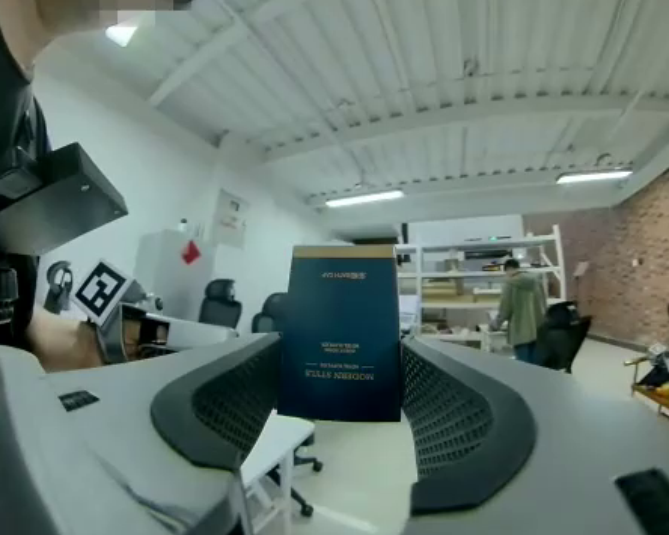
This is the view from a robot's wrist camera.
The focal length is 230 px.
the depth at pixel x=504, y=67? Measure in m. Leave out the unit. 1.47
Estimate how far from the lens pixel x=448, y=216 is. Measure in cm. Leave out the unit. 475
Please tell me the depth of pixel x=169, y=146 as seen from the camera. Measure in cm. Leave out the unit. 223
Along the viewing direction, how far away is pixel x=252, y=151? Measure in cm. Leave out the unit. 337
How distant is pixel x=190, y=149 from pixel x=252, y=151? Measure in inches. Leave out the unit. 43
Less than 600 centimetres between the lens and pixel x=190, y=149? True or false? true
